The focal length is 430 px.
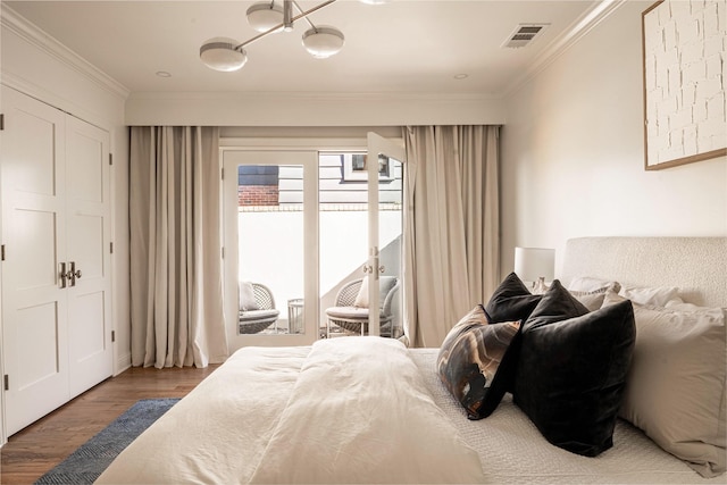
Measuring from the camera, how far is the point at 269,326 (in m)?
4.25

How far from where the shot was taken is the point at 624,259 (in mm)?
2074

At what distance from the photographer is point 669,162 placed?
1944 millimetres

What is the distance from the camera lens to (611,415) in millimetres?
1205

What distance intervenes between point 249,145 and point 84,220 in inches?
61.1

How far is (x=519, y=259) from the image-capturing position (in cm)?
301

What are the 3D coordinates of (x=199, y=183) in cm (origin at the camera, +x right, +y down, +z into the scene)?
(-154, -55, 400)

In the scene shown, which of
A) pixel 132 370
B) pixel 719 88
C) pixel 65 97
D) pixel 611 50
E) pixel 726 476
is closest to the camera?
pixel 726 476

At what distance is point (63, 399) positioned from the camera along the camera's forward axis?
305cm

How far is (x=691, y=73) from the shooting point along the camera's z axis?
71.3 inches

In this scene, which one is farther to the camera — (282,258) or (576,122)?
(282,258)

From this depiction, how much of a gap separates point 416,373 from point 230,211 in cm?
304

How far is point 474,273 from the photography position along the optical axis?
13.4ft

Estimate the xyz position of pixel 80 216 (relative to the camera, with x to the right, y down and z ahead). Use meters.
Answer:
(-2.17, -0.20, 3.26)

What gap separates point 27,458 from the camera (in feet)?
7.61

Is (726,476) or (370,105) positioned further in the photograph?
(370,105)

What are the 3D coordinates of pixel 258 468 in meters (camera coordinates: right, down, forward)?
(-0.26, 0.55, 1.04)

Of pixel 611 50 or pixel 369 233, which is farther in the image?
pixel 369 233

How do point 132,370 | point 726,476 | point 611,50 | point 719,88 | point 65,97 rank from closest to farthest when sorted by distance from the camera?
point 726,476, point 719,88, point 611,50, point 65,97, point 132,370

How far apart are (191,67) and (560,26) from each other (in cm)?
270

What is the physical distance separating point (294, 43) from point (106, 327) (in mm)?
2793

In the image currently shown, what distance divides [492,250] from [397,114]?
1.58m

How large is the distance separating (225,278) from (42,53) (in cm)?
224
